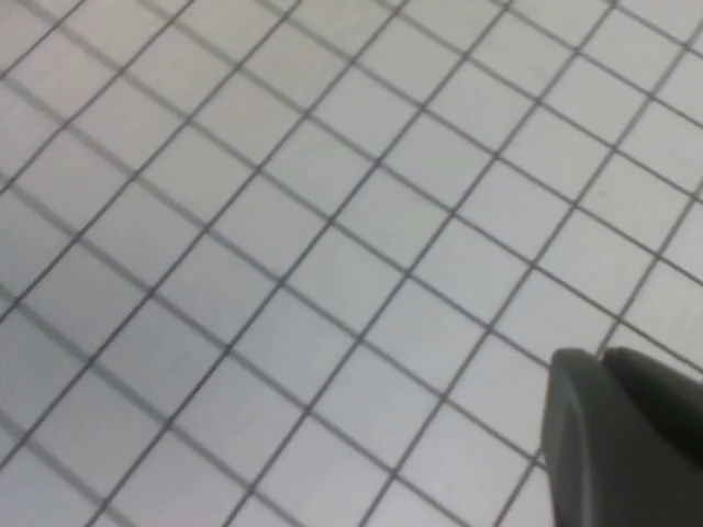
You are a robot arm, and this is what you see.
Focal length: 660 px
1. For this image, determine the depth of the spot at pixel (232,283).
Approximately 31.6 centimeters.
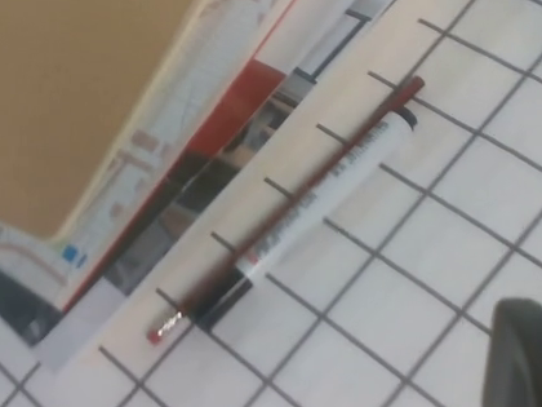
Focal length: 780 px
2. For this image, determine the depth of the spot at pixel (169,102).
Approximately 36.2 centimeters.
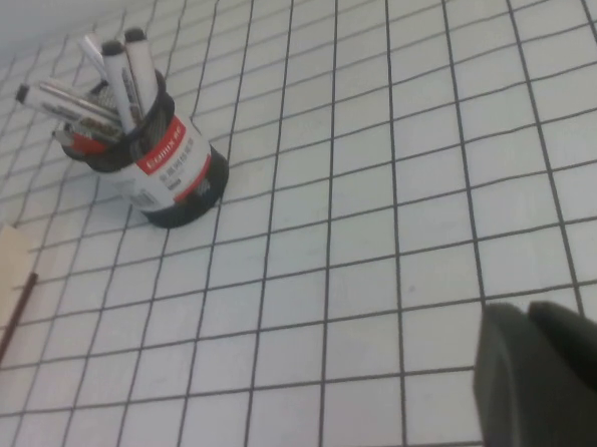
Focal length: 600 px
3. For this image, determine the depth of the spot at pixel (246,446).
Approximately 35.3 centimeters.
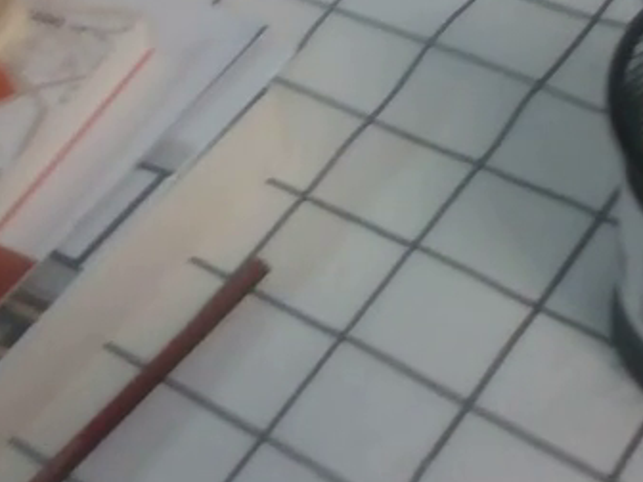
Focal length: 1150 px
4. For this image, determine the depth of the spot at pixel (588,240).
Approximately 36.8 centimeters.
